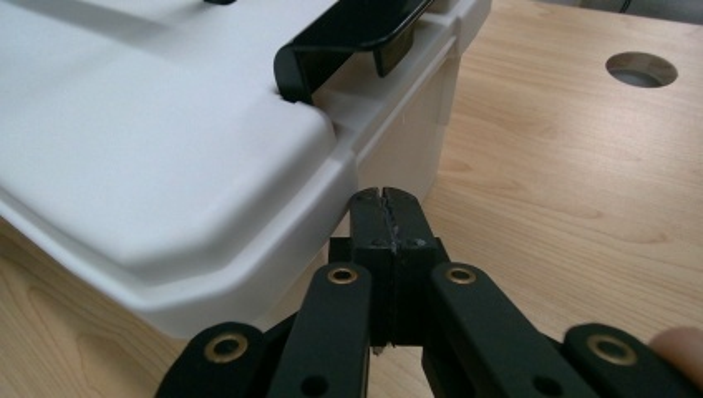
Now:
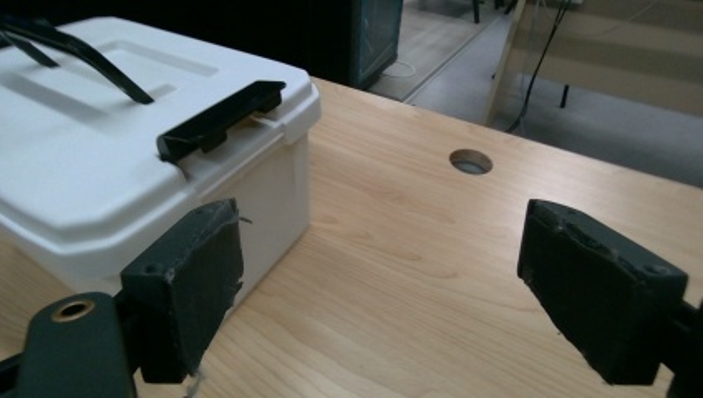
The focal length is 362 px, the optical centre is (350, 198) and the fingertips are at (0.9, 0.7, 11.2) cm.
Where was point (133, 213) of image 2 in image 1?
[261, 214]
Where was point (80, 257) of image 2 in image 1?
[179, 312]
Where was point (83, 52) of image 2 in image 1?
out of view
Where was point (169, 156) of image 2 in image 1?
[302, 90]
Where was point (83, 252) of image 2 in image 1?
[183, 303]
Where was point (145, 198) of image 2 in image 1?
[277, 180]
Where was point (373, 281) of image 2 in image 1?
[542, 250]
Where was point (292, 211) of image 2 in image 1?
[428, 161]
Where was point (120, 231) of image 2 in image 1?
[241, 254]
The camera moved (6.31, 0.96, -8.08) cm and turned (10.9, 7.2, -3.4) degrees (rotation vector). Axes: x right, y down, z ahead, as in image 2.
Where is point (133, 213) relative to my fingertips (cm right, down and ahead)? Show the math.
Same point in image 1: (261, 214)
Lens distortion: small
Corrected for the turn = (261, 214) rotated by (-10.9, -7.2, 3.4) degrees = (205, 279)
Parallax in x = 205 - 133 = 72 px
Pixels from centre = 205 - 350 = -145 px
Depth = (focal length * move right - pixels from centre * move ahead) / parallax = (362 * 6.31 - (-145) * (-8.08)) / 72 = (2284.22 - 1171.6) / 72 = 1112.62 / 72 = 15.5 cm
Right of the camera = (x - centre x) * depth / focal length = (133 - 350) * 15.5 / 362 = -9.3 cm
Down from the camera = (y - centre y) * depth / focal length = (213 - 198) * 15.5 / 362 = 0.6 cm
From the fingertips = (right, down, depth) - fingertips = (-9.3, 0.6, 15.5) - (0.9, 0.7, 11.2) = (-10.2, -0.1, 4.3) cm
If I closed now, would that point be between the fingertips? no
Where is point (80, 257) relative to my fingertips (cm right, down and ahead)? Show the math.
Same point in image 1: (179, 312)
Lens distortion: small
Corrected for the turn = (179, 312) rotated by (-10.9, -7.2, 3.4) degrees = (91, 392)
Parallax in y = 392 - 257 = 135 px
Pixels from centre = 392 - 198 = 194 px
Depth = (focal length * move down - pixels from centre * move ahead) / parallax = (362 * 0.96 - 194 * (-8.08)) / 135 = (347.52 - (-1567.52)) / 135 = 1915.04 / 135 = 14.2 cm
Right of the camera = (x - centre x) * depth / focal length = (80 - 350) * 14.2 / 362 = -10.6 cm
Down from the camera = (y - centre y) * depth / focal length = (257 - 198) * 14.2 / 362 = 2.3 cm
From the fingertips = (right, down, depth) - fingertips = (-10.6, 2.3, 14.2) - (0.9, 0.7, 11.2) = (-11.5, 1.6, 3.0) cm
If I closed now, would that point be between the fingertips? no
